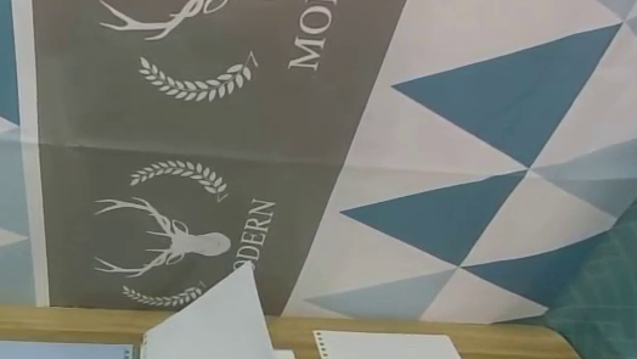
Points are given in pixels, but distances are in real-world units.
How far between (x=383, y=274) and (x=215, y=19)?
0.384 metres

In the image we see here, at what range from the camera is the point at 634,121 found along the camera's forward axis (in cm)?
64.9

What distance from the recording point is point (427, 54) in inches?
21.81

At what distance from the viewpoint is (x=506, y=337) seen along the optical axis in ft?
2.599

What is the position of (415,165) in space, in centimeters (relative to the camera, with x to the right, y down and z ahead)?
(9.1, -1.2, 61.5)

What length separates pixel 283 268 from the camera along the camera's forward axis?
0.663 meters

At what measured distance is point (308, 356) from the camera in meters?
0.669

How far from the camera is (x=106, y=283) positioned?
630 mm

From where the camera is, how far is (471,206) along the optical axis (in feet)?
2.176

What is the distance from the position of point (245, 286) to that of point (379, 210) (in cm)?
18.5

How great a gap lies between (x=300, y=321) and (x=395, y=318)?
0.128 metres

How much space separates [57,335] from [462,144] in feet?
1.582

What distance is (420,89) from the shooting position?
0.570m

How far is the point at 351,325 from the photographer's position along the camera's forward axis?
740 millimetres

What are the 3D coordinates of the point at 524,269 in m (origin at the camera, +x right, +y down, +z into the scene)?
(0.260, 0.135, 0.827)

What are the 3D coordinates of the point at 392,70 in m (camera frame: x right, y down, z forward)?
(0.059, -0.102, 0.555)
